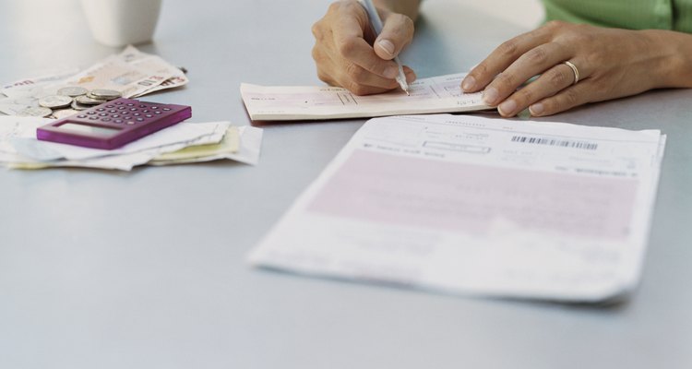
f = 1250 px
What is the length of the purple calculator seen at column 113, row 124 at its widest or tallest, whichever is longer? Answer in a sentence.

My estimate is 104 millimetres.

